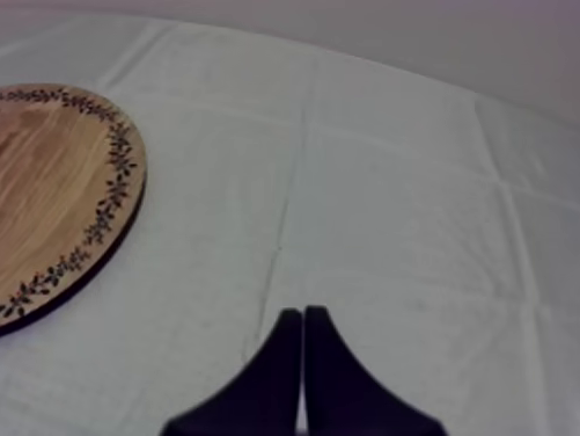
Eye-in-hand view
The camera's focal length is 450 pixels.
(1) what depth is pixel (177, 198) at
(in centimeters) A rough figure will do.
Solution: 36
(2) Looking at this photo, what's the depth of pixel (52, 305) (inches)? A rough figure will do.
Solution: 11
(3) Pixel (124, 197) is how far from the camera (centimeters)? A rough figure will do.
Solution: 34
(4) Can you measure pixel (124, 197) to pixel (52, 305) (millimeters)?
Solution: 106
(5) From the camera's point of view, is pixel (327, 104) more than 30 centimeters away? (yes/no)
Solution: Yes
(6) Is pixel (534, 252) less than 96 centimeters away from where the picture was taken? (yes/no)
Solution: Yes
